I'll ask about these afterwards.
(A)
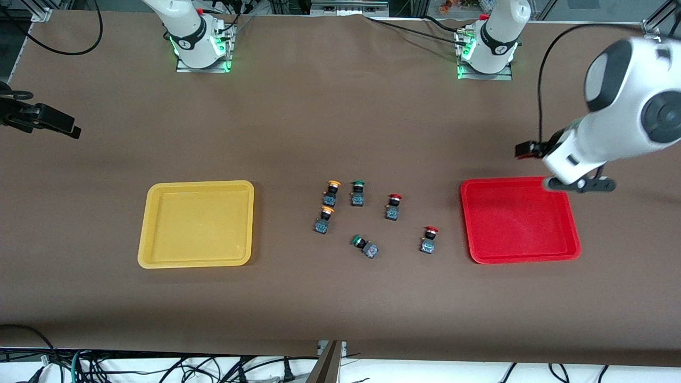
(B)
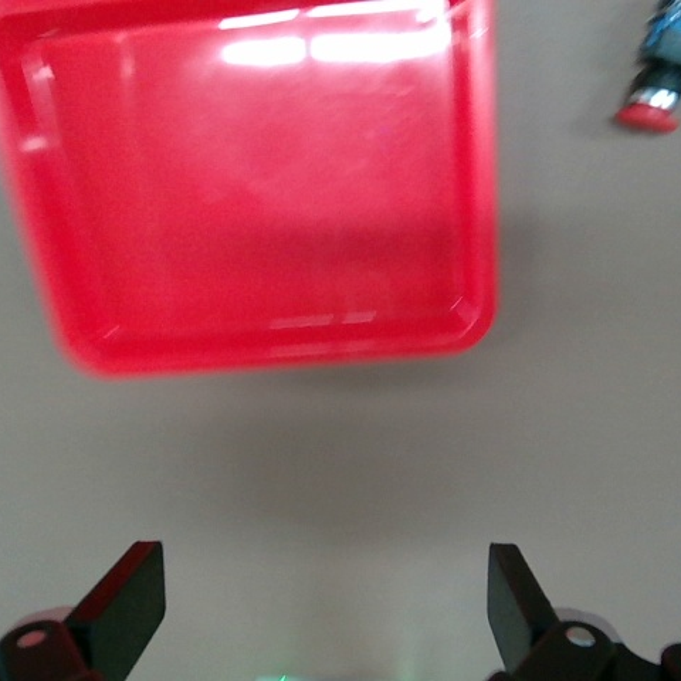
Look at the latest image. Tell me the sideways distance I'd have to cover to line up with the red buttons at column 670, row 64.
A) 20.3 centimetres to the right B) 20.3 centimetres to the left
A
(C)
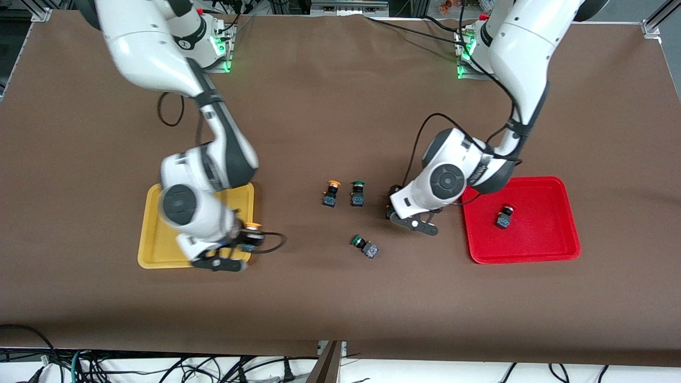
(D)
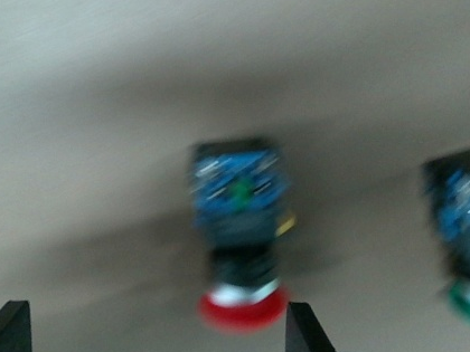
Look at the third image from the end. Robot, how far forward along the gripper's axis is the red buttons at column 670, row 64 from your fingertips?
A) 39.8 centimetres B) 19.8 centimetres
B
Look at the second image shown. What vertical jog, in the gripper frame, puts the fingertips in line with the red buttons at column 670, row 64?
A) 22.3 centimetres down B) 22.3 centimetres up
B
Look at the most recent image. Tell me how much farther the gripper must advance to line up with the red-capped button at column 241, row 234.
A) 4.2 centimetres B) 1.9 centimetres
B
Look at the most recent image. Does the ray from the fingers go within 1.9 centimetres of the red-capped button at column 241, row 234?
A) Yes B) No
B
